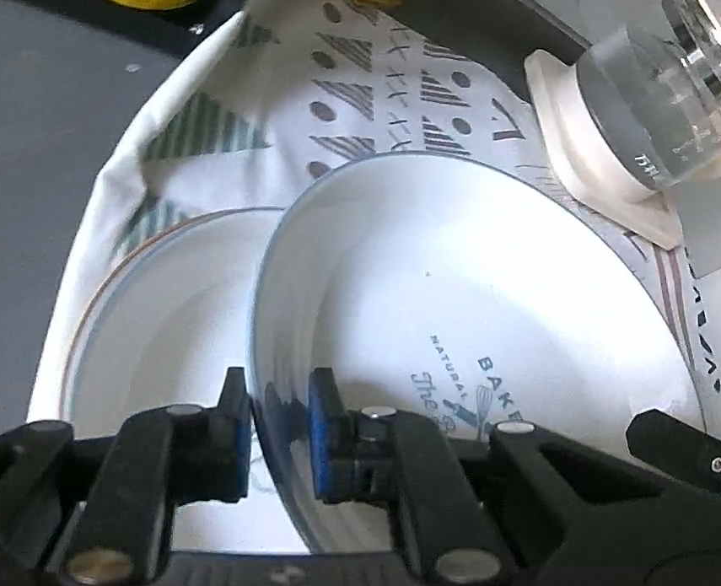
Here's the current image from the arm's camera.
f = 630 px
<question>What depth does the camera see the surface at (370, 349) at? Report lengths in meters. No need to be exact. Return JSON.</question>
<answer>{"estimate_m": 0.19}</answer>
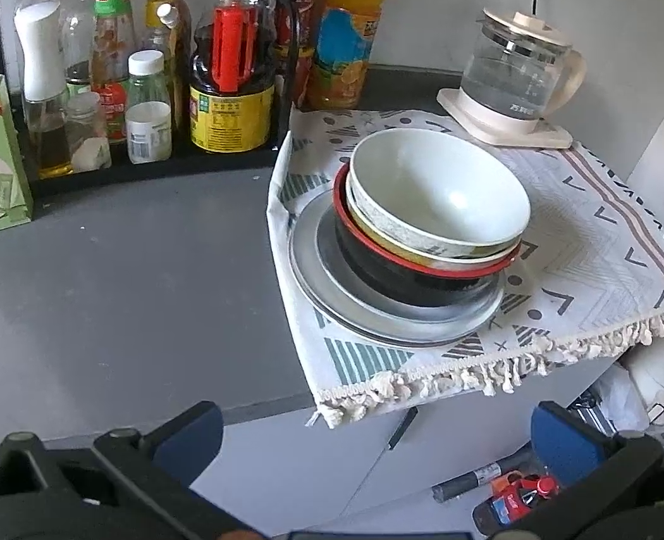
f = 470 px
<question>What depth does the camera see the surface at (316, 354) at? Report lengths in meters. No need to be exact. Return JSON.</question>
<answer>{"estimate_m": 0.38}</answer>
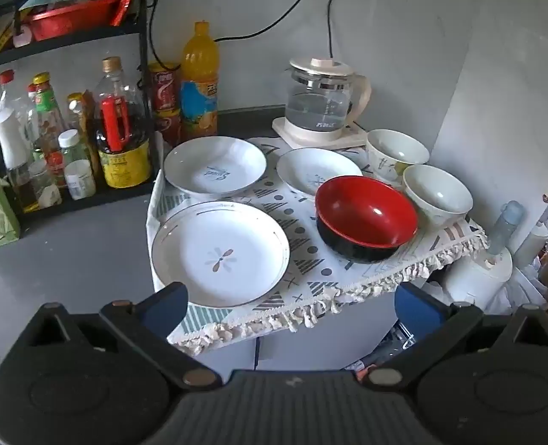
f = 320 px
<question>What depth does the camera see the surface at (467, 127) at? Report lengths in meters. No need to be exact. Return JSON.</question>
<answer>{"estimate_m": 1.05}</answer>
